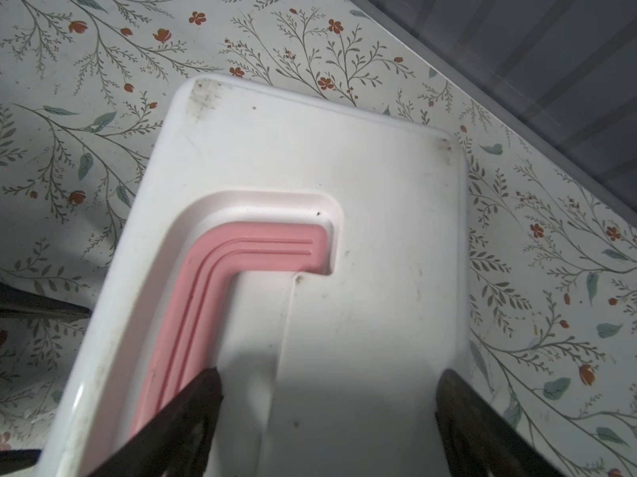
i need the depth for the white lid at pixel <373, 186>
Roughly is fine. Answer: About 11 centimeters.
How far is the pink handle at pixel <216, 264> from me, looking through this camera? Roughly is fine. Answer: Somewhere near 10 centimeters.
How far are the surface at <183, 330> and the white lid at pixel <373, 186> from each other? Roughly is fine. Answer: approx 9 centimeters
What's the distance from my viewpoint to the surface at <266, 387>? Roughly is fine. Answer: Close to 10 centimeters.
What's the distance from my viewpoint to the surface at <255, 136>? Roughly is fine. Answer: Maybe 11 centimeters.
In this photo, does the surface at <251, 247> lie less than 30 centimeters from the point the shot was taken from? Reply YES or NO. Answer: YES
